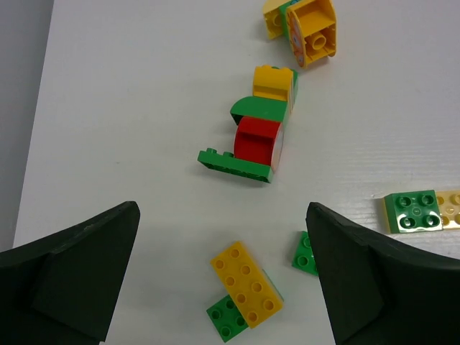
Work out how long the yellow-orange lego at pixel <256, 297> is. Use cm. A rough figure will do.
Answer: Approximately 6 centimeters.
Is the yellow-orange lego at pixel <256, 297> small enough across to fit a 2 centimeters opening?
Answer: No.
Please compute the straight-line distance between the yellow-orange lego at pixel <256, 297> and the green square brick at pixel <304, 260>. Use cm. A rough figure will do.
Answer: Approximately 5 centimeters.
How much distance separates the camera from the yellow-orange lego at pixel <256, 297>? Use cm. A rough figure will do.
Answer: Approximately 23 centimeters.
